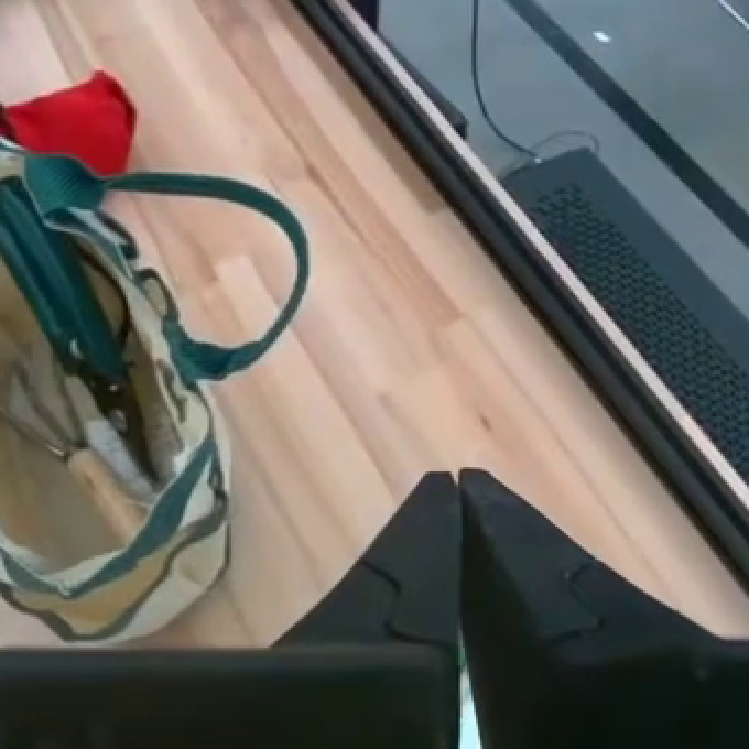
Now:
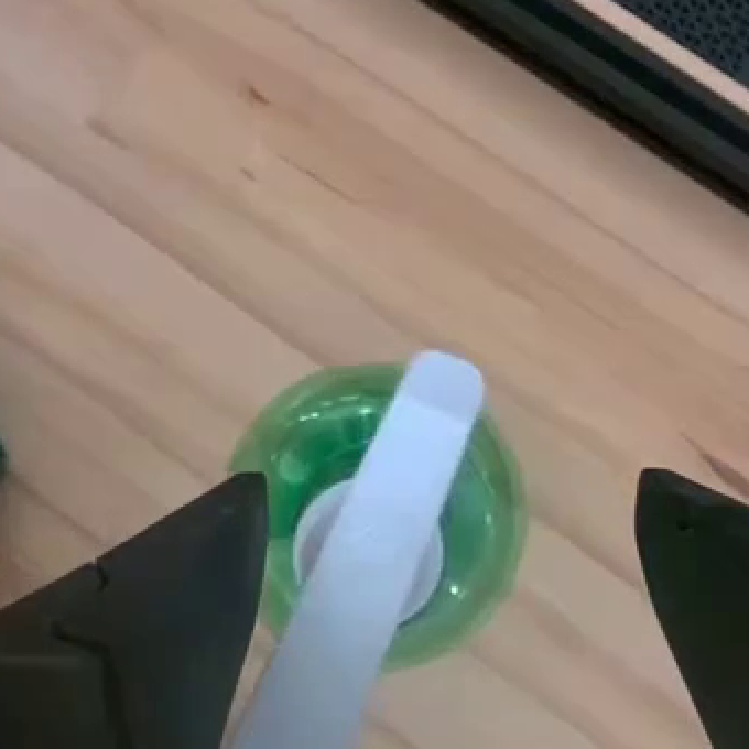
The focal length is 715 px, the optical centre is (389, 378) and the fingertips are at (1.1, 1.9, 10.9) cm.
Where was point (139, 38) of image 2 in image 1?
[430, 359]
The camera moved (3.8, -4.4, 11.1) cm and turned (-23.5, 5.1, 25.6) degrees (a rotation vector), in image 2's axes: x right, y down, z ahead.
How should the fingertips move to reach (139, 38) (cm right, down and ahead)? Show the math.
Same point in image 1: (430, 359)
Lens distortion: small
Corrected for the turn = (430, 359) rotated by (23.5, -5.1, -25.6) degrees = (285, 52)
Disparity in x = 285 − 139 = 146 px
Pixels from centre = 285 − 389 = -104 px
Depth = (focal length × move right − pixels from centre × move ahead) ÷ disparity = (715 × 3.8 − (-104) × 11.1) ÷ 146 = (2717 − (-1154.4)) ÷ 146 = 3871.4 ÷ 146 = 26.5 cm
Right of the camera ≈ -9.3 cm
Down from the camera ≈ -12.8 cm
From the fingertips = (right, down, depth) − fingertips = (-9.3, -12.8, 26.5) − (1.1, 1.9, 10.9) = (-10.4, -14.7, 15.6) cm
If I closed now, would that point be between the fingertips? no
